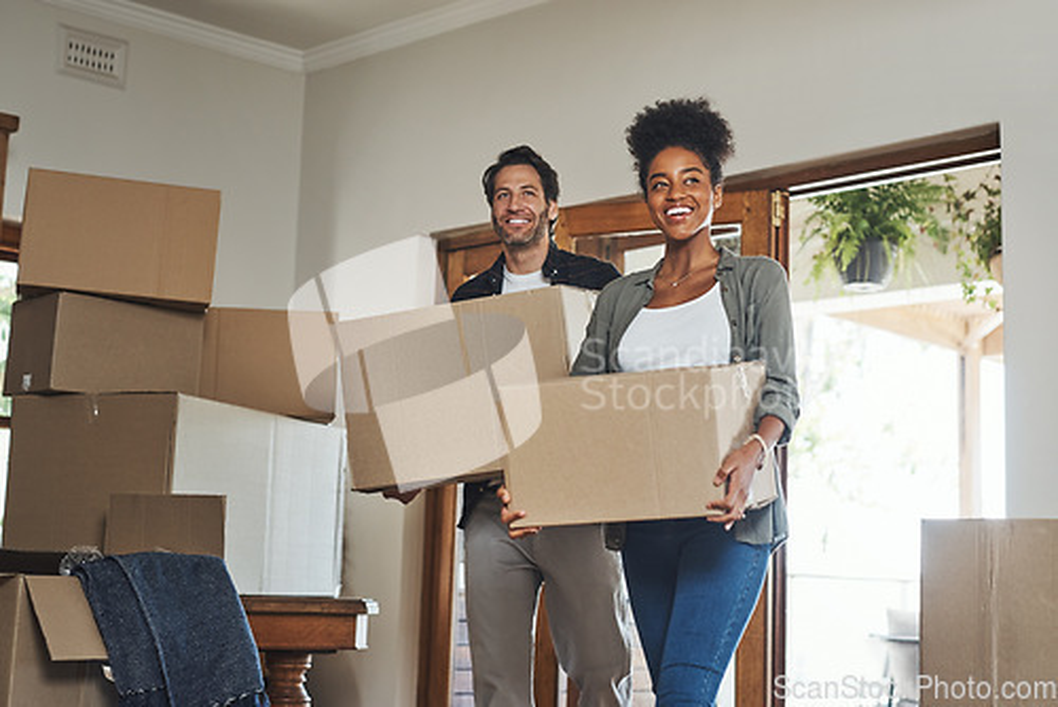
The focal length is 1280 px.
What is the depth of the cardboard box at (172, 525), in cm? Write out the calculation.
Opposite edges: (105, 521), (225, 524)
Actual span ≈ 21.3 cm
Span in the image = √((225 - 105)² + (524 - 521)²) = 120 px
Depth = focal length × actual span / span in the image = 1280 × 21.3 / 120 = 227.2 cm
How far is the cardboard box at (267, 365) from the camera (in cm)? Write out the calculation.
Opposite edges: (201, 365), (336, 365)
Actual span ≈ 33.1 cm
Span in the image = 336 - 201 = 135 px
Depth = focal length × actual span / span in the image = 1280 × 33.1 / 135 = 313.8 cm
